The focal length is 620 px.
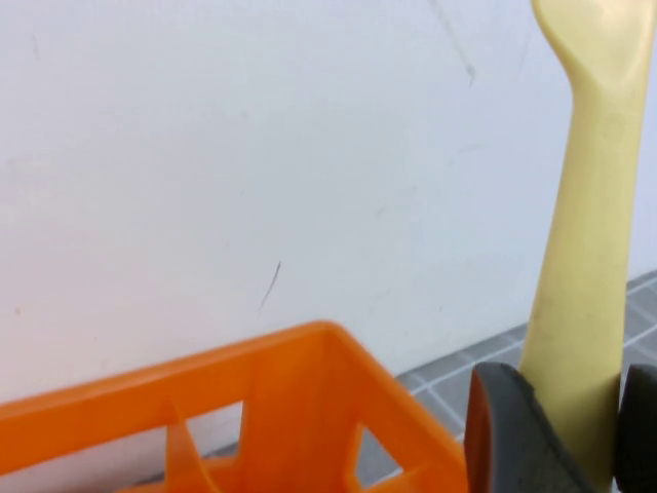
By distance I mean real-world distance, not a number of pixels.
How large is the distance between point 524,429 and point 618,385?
0.035 metres

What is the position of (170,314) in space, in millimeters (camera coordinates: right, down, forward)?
(-74, 29, 300)

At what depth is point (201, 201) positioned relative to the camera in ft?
0.916

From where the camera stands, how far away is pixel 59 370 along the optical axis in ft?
0.912

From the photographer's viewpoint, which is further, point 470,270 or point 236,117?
point 470,270

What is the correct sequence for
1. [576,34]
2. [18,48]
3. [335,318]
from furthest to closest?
1. [335,318]
2. [18,48]
3. [576,34]

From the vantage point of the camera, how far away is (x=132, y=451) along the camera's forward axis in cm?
33.7

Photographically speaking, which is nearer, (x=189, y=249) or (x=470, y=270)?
(x=189, y=249)

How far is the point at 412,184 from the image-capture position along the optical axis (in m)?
0.358

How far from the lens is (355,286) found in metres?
0.373

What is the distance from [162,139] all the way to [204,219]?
1.77 inches

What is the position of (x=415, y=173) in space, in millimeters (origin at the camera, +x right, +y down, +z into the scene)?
(52, -47, 354)

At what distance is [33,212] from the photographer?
0.238 metres

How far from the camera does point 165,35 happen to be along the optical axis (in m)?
0.234

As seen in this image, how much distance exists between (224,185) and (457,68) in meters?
0.144

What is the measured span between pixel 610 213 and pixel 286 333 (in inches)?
6.48

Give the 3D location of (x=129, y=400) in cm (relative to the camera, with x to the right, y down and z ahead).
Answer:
(-6.8, 5.1, 21.6)

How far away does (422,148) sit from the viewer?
0.348 meters

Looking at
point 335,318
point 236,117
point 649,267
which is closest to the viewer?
point 236,117

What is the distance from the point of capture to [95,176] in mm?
245

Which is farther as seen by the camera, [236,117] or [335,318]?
[335,318]

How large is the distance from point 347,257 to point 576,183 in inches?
9.75

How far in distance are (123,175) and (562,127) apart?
0.298 meters
